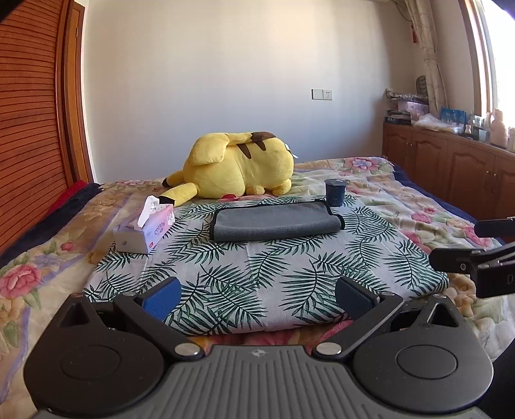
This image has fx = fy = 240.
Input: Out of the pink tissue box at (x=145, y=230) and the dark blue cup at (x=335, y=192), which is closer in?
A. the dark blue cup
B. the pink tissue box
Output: B. the pink tissue box
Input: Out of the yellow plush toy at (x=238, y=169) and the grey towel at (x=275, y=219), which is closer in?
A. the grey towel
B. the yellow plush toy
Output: A. the grey towel
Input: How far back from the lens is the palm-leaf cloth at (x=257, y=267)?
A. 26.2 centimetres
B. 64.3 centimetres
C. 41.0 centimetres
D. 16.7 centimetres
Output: C. 41.0 centimetres
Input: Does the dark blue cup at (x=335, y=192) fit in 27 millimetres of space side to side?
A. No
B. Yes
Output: A. No
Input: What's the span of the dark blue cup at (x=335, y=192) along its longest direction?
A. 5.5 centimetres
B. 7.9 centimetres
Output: B. 7.9 centimetres
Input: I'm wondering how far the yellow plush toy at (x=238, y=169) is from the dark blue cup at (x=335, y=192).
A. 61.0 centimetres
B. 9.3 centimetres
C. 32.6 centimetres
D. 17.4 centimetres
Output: C. 32.6 centimetres
